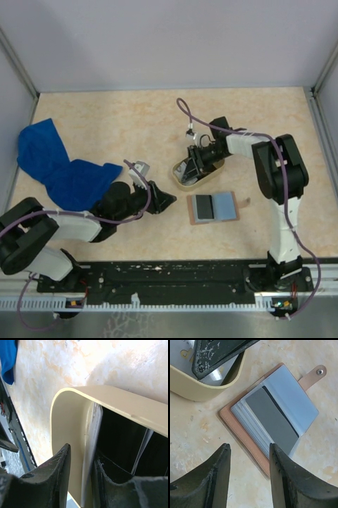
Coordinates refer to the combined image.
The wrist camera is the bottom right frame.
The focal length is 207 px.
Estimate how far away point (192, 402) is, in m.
0.220
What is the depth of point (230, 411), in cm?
23.9
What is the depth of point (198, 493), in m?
0.063
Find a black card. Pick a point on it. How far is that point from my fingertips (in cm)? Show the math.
Where the fingertips would meet: at (249, 448), depth ≈ 14.9 cm
Black card: at (271, 419), depth ≈ 25.6 cm
Ahead = object depth - fingertip depth = 25.6 - 14.9 = 10.7 cm
Right of the fingertips ≈ 2.8 cm
Down from the fingertips ≈ -2.2 cm
Distance = √(ahead² + right² + down²) = √(10.7² + 2.8² + (-2.2)²) = 11.3 cm
